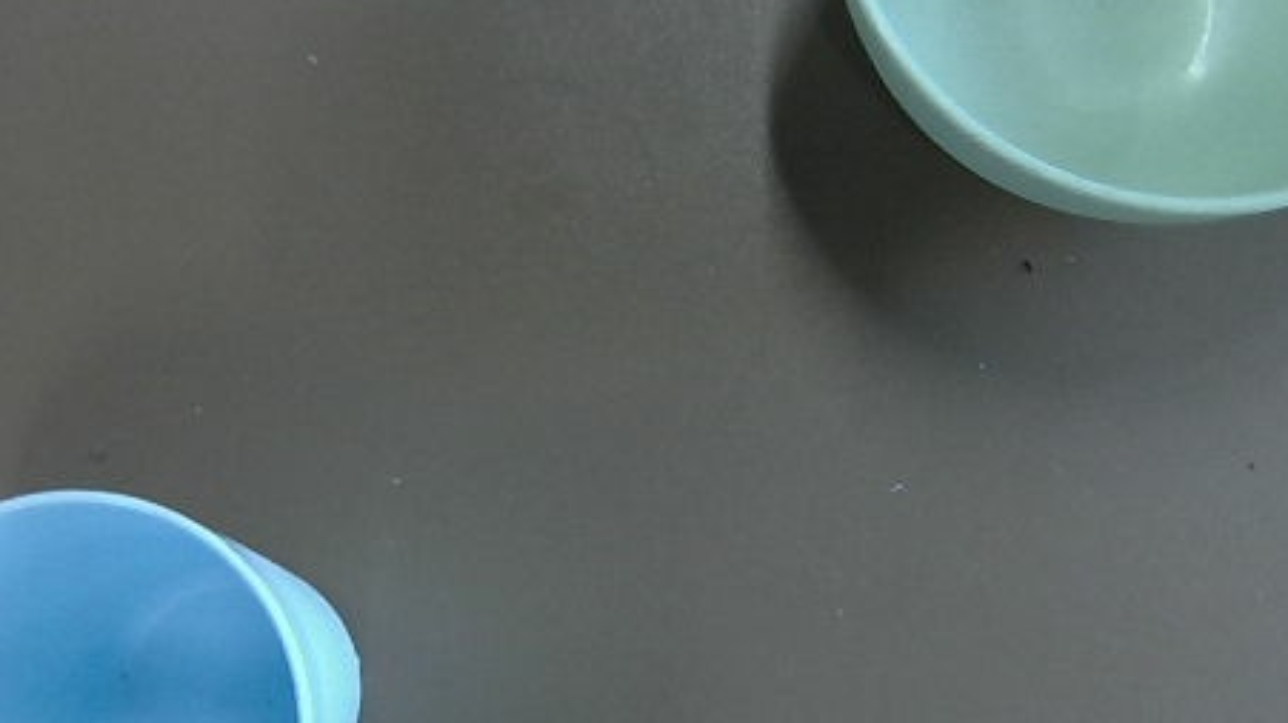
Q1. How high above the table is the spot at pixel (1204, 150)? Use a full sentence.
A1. Relative to the table, the height of the spot at pixel (1204, 150) is 1.5 cm.

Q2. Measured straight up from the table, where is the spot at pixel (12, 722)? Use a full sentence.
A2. The spot at pixel (12, 722) is 3.4 cm above the table.

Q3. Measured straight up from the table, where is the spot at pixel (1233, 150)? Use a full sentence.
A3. Measured up from the table, the spot at pixel (1233, 150) is at 2.1 cm.

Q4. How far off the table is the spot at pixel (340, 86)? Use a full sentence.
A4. Relative to the table, the height of the spot at pixel (340, 86) is 0.0 cm.

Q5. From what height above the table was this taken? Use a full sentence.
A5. The lens's height over the table is 29.1 cm.

